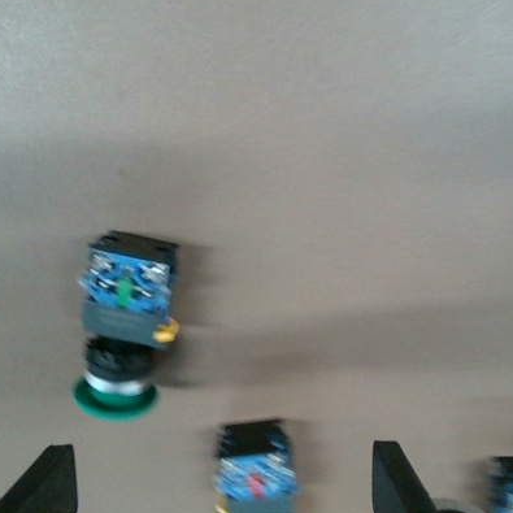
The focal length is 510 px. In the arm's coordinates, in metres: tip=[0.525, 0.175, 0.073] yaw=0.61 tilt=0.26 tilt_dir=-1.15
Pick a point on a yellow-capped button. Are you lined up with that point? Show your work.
Yellow-capped button: at (257, 485)
Spot straight below the gripper: (245, 335)
Error right in the image ≈ 0.006 m
Error up in the image ≈ -0.064 m
Image right, in the arm's axes = (cos(yaw), sin(yaw)) = (cos(0.61), sin(0.61)) = (0.820, 0.573)
Image up, in the arm's axes = (-sin(yaw), cos(yaw)) = (-0.573, 0.820)
Move = error right × image right + error up × image up = 0.006 × (0.820, 0.573) + (-0.064) × (-0.573, 0.820) = (0.042, -0.049) m
New position = tip + move = (0.525, 0.175) + (0.042, -0.049) = (0.567, 0.126) m
Length of the move = √(0.042² + (-0.049)²) = 0.065 m
Lined up (within 0.02 m)? 0.065 ≥ 0.02, so no
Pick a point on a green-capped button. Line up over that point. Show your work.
Green-capped button: at (126, 324)
Spot straight below the gripper: (245, 335)
Error right in the image ≈ -0.048 m
Error up in the image ≈ 0.021 m
Image right, in the arm's axes = (cos(yaw), sin(yaw)) = (cos(0.61), sin(0.61)) = (0.820, 0.573)
Image up, in the arm's axes = (-sin(yaw), cos(yaw)) = (-0.573, 0.820)
Move = error right × image right + error up × image up = -0.048 × (0.820, 0.573) + 0.021 × (-0.573, 0.820) = (-0.051, -0.010) m
New position = tip + move = (0.525, 0.175) + (-0.051, -0.010) = (0.474, 0.165) m
Length of the move = √((-0.051)² + (-0.010)²) = 0.052 m
Already lined up (within 0.02 m)? 0.052 ≥ 0.02, so no
